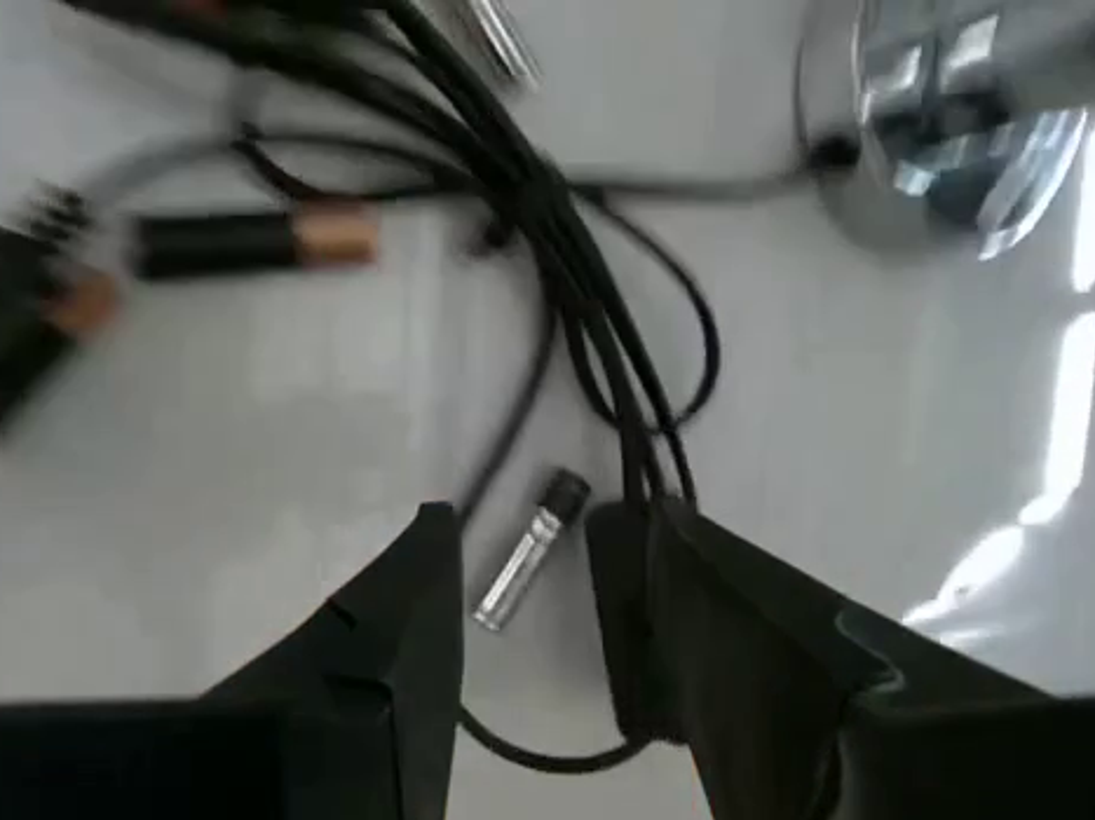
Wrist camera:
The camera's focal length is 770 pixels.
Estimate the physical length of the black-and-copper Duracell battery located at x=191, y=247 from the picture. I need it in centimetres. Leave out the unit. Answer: 5.1
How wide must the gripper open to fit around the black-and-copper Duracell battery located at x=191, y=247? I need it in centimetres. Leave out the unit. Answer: 1.2
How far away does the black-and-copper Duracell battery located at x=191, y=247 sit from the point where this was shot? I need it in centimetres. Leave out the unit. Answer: 15.7
